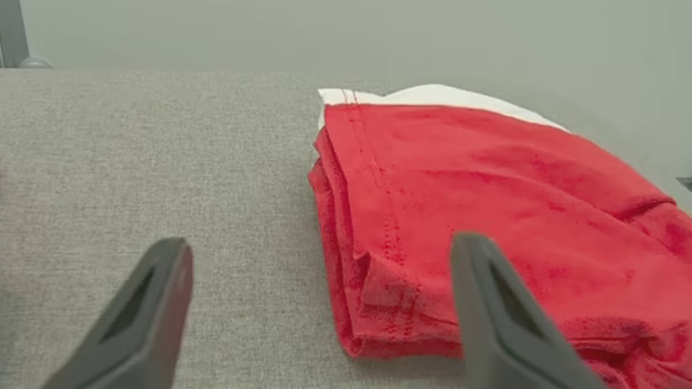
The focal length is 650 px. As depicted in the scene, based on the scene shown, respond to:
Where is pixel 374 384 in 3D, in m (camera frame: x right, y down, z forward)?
(0.010, 0.068, 0.232)

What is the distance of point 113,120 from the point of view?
0.368 metres

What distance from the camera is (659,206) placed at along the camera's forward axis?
0.291 metres

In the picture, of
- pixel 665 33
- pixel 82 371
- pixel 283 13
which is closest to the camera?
pixel 82 371

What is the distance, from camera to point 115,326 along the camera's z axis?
86 mm

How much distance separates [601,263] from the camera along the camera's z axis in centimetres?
25.0

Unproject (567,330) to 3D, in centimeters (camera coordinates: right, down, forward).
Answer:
(7.2, 4.5, 21.7)

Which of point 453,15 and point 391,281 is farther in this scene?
point 453,15

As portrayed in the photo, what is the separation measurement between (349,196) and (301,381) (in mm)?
69

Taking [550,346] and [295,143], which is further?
[295,143]

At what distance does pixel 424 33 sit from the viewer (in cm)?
81.6

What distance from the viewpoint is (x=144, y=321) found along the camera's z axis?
8.6cm

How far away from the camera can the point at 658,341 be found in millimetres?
213

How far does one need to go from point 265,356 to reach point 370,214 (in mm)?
64

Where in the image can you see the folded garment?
[521, 245]

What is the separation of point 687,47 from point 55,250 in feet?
2.875

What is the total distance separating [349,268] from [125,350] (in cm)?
15.5

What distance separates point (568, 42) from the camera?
2.818 ft
